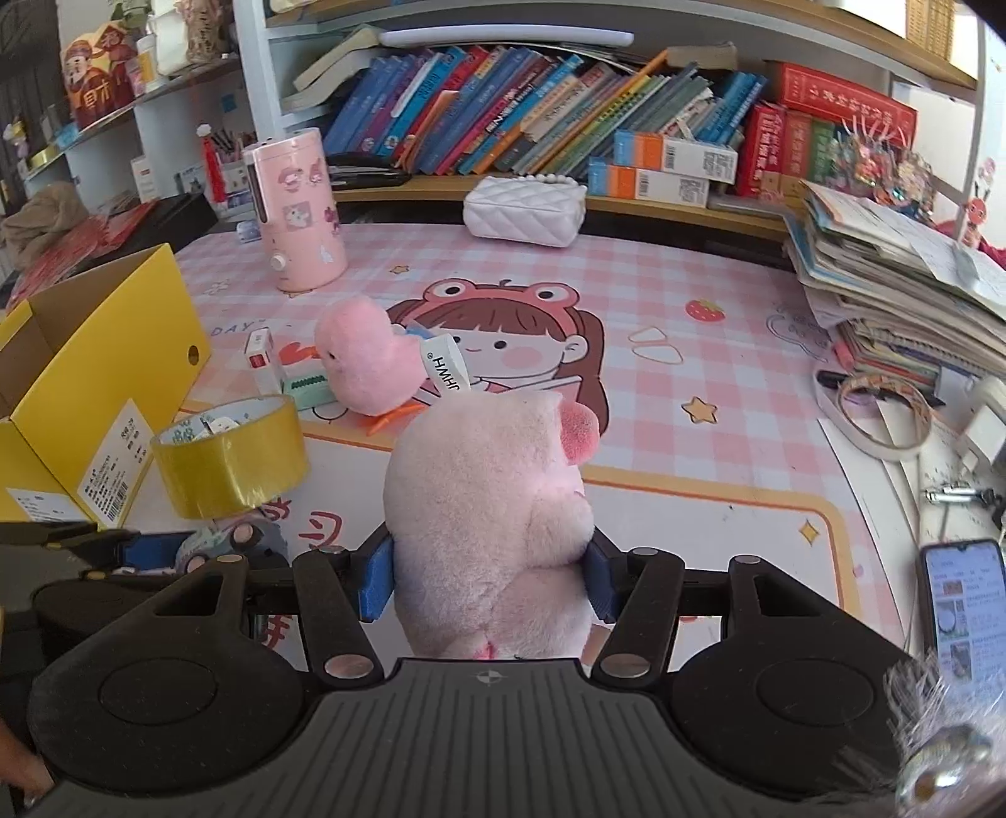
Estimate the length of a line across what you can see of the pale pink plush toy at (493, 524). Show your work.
True size ≈ 5.4 cm
Opposite edges: (387, 522), (593, 527)
Size in pixels = √((593 - 387)² + (527 - 522)²) = 206 px
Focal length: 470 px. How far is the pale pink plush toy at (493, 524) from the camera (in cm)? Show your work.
Depth = focal length × true size / size in pixels = 470 × 5.4 / 206 = 12.3 cm
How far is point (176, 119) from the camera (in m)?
0.665
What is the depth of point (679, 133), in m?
0.456
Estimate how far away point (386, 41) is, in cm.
42.7
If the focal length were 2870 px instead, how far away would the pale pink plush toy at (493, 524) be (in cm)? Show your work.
Depth = focal length × true size / size in pixels = 2870 × 5.4 / 206 = 75.2 cm
